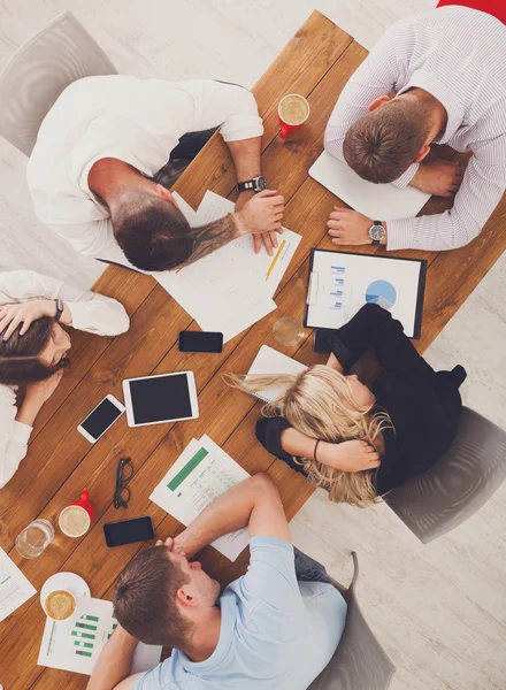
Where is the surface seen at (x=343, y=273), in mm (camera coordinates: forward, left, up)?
(1976, -335, 267)

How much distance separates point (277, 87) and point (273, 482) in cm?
145

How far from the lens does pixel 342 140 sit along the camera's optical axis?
6.26 ft

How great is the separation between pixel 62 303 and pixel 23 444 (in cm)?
54

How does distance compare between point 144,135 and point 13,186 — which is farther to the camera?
point 13,186

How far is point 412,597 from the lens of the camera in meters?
2.68

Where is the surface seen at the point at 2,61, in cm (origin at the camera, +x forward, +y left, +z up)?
(288, 135, 153)

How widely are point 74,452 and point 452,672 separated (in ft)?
7.14

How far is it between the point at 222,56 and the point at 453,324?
6.11 ft

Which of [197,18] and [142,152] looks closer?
[142,152]

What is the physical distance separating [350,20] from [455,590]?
2978 millimetres

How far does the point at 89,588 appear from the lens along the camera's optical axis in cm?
197

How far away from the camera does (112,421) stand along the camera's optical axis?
6.52ft

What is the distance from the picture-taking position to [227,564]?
78.2 inches

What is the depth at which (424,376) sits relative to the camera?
1.86 meters

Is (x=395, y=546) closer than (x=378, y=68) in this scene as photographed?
No

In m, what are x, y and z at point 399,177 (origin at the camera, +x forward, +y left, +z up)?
(1.79, -0.49, 0.56)

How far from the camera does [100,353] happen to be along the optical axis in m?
2.00

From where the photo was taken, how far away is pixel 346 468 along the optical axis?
1846 millimetres

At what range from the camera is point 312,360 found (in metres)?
1.99

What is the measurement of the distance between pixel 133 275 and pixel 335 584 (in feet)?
4.84
